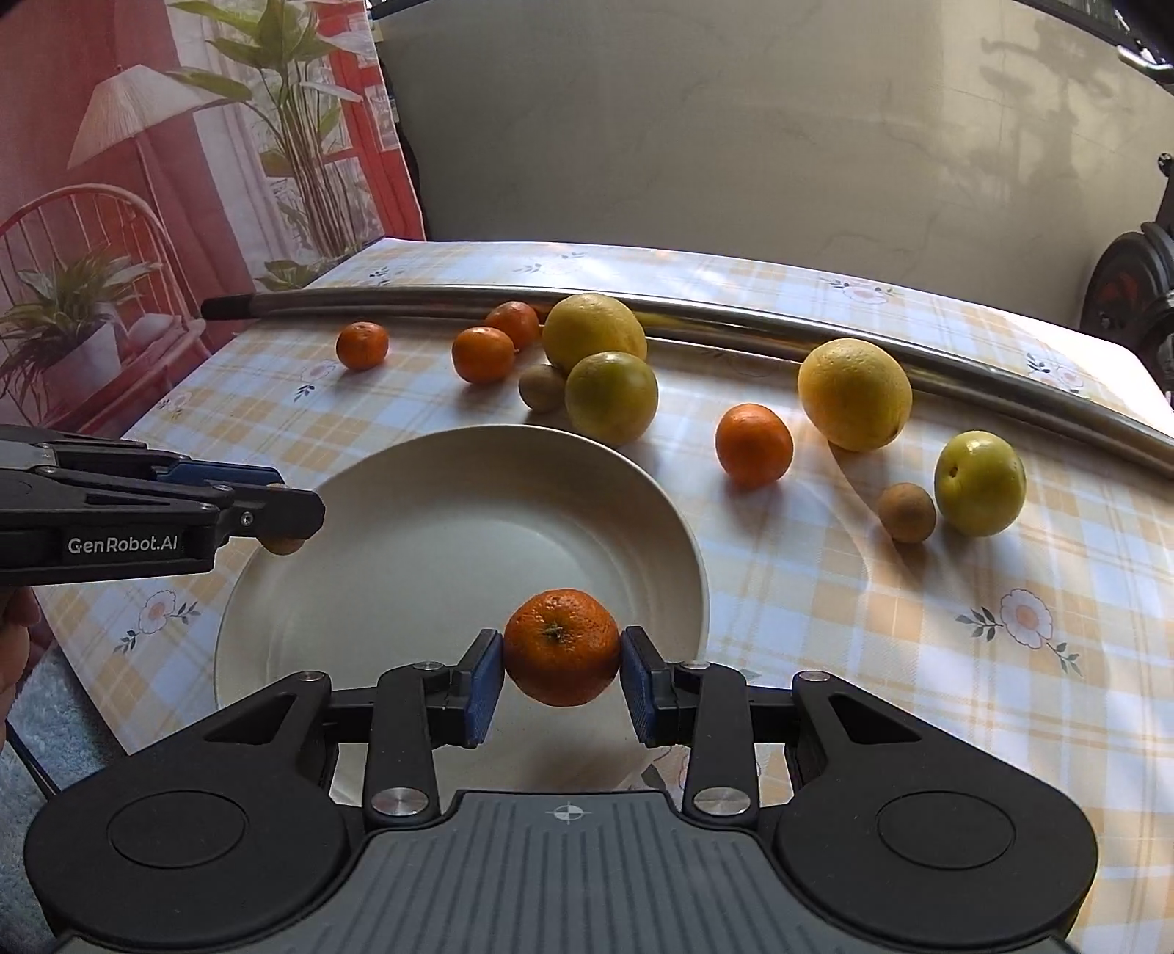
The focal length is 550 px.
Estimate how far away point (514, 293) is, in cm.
37.5
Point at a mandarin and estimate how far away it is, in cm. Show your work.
Pixel: (562, 646)
Opposite edges: (560, 588), (563, 707)
Apparent size = √((563 − 560)² + (707 − 588)²) = 119 px
Real size ≈ 3.1 cm
Depth = focal length × real size / apparent size = 550 × 3.1 / 119 = 14.3 cm
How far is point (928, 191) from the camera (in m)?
0.929
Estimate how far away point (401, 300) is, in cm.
41.9
